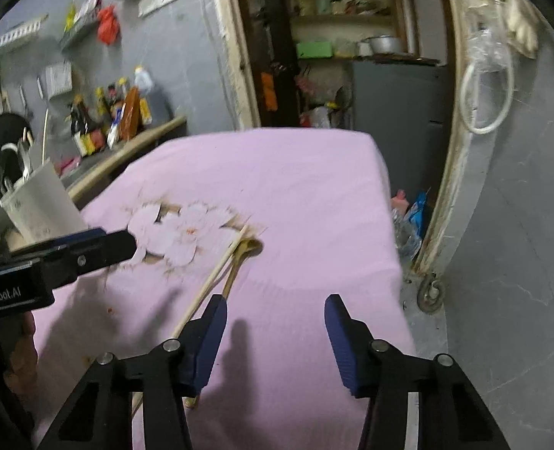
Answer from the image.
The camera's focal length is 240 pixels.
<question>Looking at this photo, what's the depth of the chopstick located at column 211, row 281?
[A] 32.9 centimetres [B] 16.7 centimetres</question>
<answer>[B] 16.7 centimetres</answer>
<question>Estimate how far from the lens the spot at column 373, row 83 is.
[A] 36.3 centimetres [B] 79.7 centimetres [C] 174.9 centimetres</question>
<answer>[B] 79.7 centimetres</answer>
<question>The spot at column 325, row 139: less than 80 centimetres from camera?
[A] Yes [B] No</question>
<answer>[A] Yes</answer>
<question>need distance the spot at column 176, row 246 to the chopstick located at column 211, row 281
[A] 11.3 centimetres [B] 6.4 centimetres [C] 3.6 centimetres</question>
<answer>[B] 6.4 centimetres</answer>
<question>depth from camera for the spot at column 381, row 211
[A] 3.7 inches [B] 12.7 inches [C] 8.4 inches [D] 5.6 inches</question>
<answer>[C] 8.4 inches</answer>
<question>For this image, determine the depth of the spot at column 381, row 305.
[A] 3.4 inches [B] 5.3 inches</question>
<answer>[B] 5.3 inches</answer>
